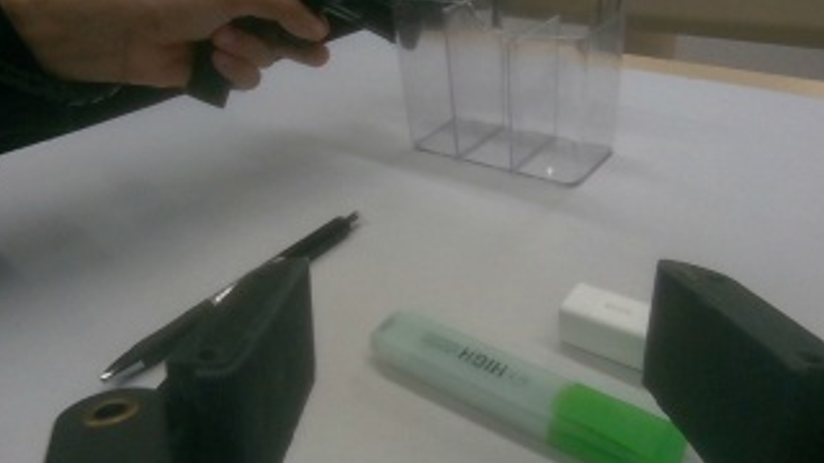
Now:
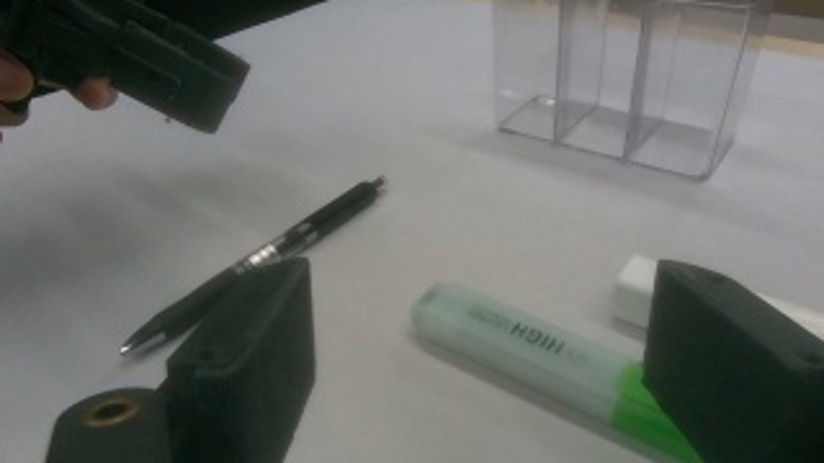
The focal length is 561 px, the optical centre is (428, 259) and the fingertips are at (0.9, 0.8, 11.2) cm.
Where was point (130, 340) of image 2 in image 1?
[111, 368]
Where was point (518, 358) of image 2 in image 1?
[465, 381]
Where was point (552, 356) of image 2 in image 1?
[495, 378]
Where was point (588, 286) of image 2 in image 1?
[523, 309]
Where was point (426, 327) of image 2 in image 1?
[383, 353]
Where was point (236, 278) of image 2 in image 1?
[210, 309]
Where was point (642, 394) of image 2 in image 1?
[579, 413]
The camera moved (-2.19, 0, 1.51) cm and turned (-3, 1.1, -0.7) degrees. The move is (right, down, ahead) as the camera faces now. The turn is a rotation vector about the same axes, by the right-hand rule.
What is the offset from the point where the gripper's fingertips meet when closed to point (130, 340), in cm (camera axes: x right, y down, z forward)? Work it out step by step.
Same point in image 1: (111, 368)
Lens distortion: small
Without the rotation = (111, 368) rotated by (3, -1.1, 0.7) degrees = (98, 335)
Shift in x = 98 - 130 = -32 px
Pixels from centre = 98 - 428 = -330 px
Depth = (focal length * move right - pixels from centre * move ahead) / shift = (561 * (-2.19) - (-330) * 1.51) / (-32) = (-1228.59 - (-498.3)) / (-32) = -730.29 / (-32) = 22.8 cm
Right of the camera: about -12.2 cm
Down from the camera: about 3.4 cm
Offset = (right, down, depth) - fingertips = (-12.2, 3.4, 22.8) - (0.9, 0.8, 11.2) = (-13.1, 2.6, 11.6) cm
Would closing now pinch that exact spot? no
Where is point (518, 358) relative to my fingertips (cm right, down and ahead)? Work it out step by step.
Same point in image 1: (465, 381)
Lens distortion: small
Without the rotation = (465, 381) rotated by (3, -1.1, 0.7) degrees = (453, 351)
Shift in x = 453 - 518 = -65 px
Pixels from centre = 453 - 428 = 25 px
Depth = (focal length * move right - pixels from centre * move ahead) / shift = (561 * (-2.19) - 25 * 1.51) / (-65) = (-1228.59 - 37.75) / (-65) = -1266.34 / (-65) = 19.5 cm
Right of the camera = (x - centre x) * depth / focal length = (518 - 428) * 19.5 / 561 = 3.1 cm
Down from the camera = (y - centre y) * depth / focal length = (358 - 259) * 19.5 / 561 = 3.4 cm
Offset = (right, down, depth) - fingertips = (3.1, 3.4, 19.5) - (0.9, 0.8, 11.2) = (2.2, 2.6, 8.3) cm
Would closing now pinch that exact spot? no
